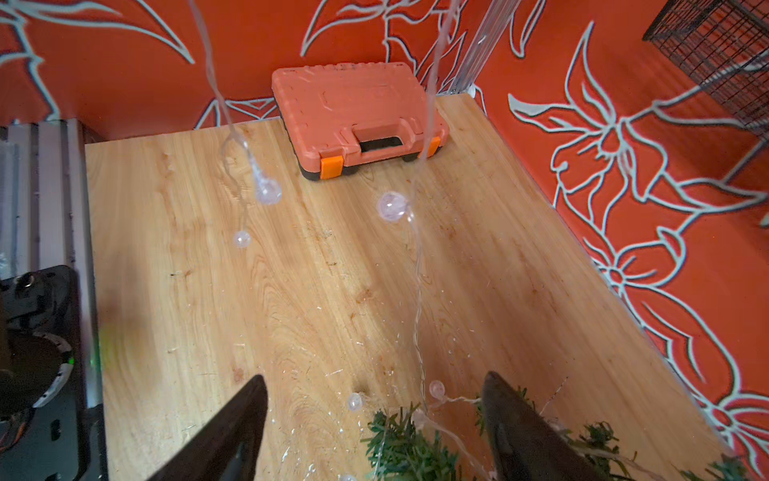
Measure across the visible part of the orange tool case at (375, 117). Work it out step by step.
True size ≈ 24.0 cm
Edges: (285, 125), (425, 113)
Apparent size = √((425 − 285)² + (125 − 113)²) = 141 px
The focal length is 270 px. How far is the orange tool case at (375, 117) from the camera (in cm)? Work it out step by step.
Distance = focal length × true size / apparent size = 270 × 24.0 / 141 = 46.0 cm
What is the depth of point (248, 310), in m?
0.329
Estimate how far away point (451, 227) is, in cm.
45.7
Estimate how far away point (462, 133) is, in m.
0.571
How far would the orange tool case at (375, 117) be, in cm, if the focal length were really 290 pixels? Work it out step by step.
Distance = focal length × true size / apparent size = 290 × 24.0 / 141 = 49.4 cm
